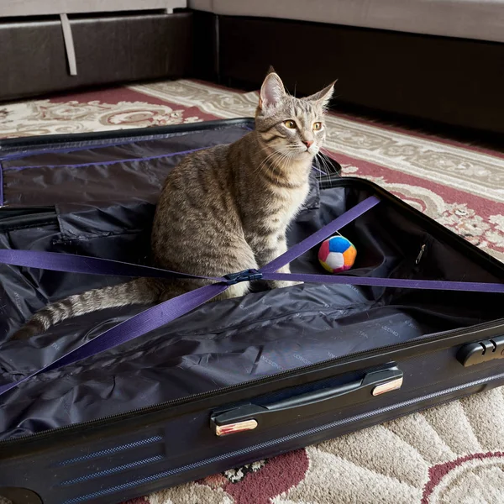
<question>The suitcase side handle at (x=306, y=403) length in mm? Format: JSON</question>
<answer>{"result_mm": 219}</answer>
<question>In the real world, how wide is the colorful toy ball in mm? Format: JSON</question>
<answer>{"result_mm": 59}</answer>
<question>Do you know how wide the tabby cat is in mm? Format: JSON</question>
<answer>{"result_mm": 244}</answer>
